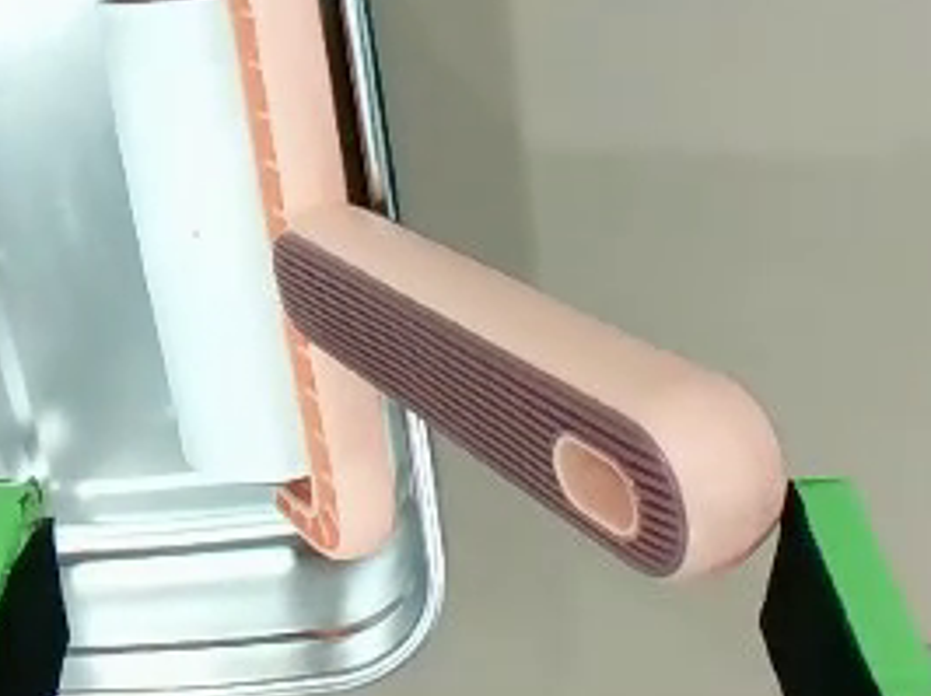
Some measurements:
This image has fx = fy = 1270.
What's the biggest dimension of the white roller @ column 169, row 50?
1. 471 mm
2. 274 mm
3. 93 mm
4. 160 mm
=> 3
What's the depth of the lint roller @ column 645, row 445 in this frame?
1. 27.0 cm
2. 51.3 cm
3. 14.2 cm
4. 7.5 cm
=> 3
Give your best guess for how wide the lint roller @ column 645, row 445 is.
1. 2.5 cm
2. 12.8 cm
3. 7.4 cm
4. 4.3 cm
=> 1
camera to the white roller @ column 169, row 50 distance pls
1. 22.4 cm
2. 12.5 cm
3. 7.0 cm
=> 1
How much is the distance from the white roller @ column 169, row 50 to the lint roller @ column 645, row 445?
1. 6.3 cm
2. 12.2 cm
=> 2
